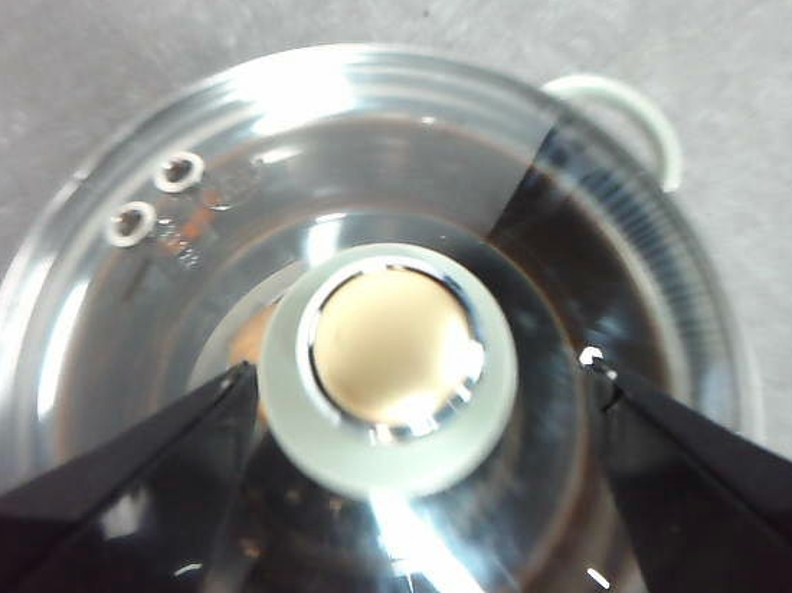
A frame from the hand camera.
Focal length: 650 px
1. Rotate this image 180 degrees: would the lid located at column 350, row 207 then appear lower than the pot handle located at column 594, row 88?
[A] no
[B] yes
A
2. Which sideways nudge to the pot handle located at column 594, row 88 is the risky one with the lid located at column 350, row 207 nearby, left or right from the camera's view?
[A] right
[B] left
B
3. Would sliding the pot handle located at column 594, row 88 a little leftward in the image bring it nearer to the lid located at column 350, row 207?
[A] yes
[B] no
A
